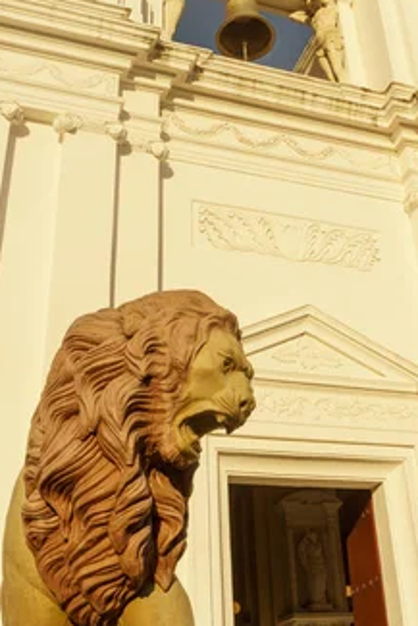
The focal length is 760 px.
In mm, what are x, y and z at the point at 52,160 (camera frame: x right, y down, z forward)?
(-1398, -1373, 6906)

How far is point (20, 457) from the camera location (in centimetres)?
567

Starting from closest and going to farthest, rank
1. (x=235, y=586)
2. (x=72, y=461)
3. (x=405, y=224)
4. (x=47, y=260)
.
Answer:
1. (x=72, y=461)
2. (x=47, y=260)
3. (x=405, y=224)
4. (x=235, y=586)

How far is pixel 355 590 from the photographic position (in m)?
7.27

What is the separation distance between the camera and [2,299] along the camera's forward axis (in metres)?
6.22

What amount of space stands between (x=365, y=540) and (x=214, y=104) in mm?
4716

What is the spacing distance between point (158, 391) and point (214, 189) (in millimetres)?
5543

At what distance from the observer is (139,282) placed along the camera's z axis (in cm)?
673

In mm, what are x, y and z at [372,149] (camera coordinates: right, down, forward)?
(1897, -1898, 8660)

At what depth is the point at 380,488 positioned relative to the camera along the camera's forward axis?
705cm

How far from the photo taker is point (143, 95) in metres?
7.70

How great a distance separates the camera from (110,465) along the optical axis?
7.76ft

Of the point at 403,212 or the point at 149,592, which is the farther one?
the point at 403,212

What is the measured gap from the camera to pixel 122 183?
7.17 metres

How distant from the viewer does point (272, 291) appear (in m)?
7.39

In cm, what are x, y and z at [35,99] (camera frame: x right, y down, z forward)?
(-158, -195, 698)

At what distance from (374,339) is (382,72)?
12.3 feet

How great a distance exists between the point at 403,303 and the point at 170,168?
9.08 ft

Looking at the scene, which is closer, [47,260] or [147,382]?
[147,382]

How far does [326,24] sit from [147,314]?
28.2ft

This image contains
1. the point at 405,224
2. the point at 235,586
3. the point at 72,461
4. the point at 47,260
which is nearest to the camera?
the point at 72,461

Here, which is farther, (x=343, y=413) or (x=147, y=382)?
(x=343, y=413)

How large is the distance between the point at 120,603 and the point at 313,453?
14.7 ft
